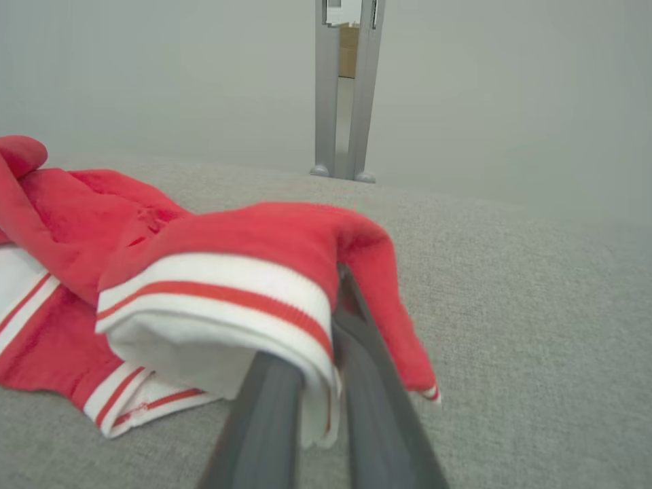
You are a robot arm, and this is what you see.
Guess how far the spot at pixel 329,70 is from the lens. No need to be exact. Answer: The camera is 0.54 meters from the spot at pixel 329,70.
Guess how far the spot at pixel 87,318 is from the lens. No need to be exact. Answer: The camera is 0.17 meters from the spot at pixel 87,318.
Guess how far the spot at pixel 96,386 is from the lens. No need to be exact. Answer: The camera is 0.14 meters from the spot at pixel 96,386.
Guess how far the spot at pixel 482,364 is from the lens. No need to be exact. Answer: The camera is 0.17 meters from the spot at pixel 482,364.
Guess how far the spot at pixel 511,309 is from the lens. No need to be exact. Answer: The camera is 0.20 meters from the spot at pixel 511,309.
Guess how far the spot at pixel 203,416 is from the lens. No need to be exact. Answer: The camera is 0.14 meters from the spot at pixel 203,416.
